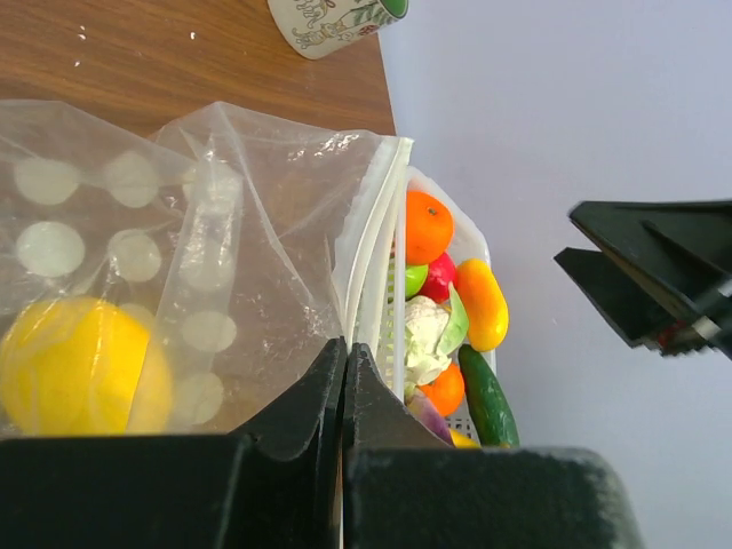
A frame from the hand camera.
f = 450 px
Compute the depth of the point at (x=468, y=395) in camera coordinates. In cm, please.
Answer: 54.6cm
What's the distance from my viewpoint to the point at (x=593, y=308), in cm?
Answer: 61.1cm
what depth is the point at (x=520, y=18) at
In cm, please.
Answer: 61.0cm
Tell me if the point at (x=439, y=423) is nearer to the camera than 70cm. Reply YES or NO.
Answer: YES
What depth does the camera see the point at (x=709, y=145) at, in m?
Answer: 0.525m
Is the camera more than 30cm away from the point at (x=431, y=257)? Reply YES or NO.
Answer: YES
